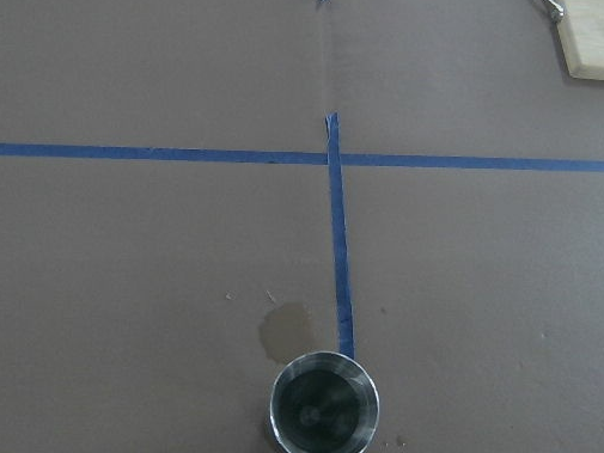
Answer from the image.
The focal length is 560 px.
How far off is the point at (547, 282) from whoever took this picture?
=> Roughly 0.398 m from the viewpoint.
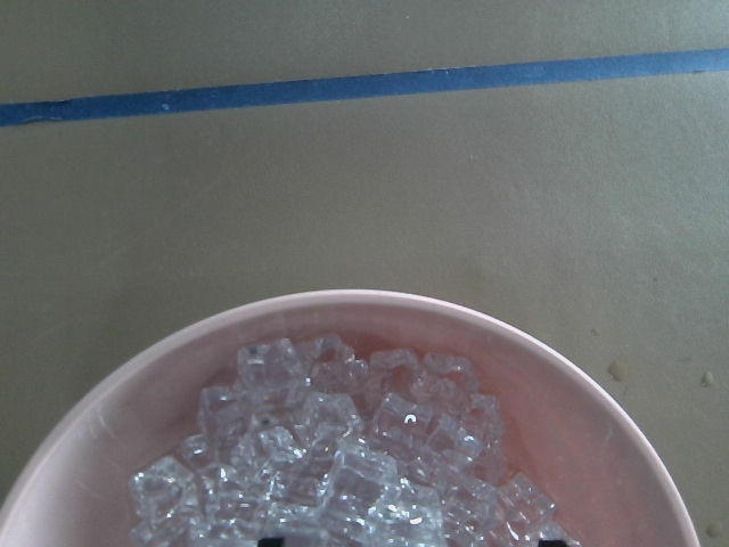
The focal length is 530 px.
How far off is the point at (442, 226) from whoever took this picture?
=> Roughly 0.245 m from the viewpoint.
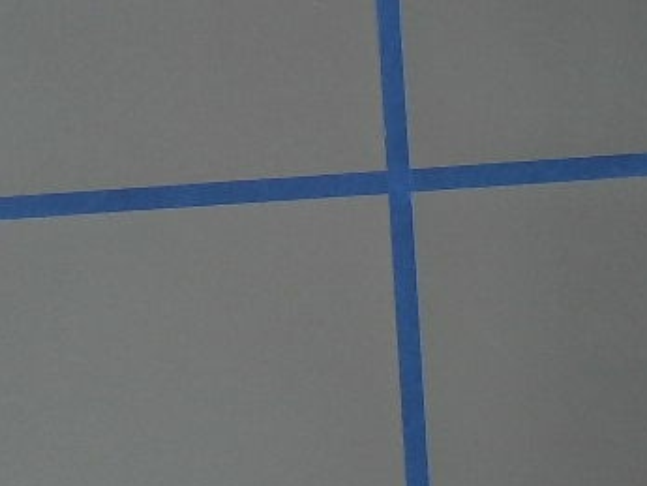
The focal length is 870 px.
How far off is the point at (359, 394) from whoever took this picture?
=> Roughly 0.378 m from the viewpoint.
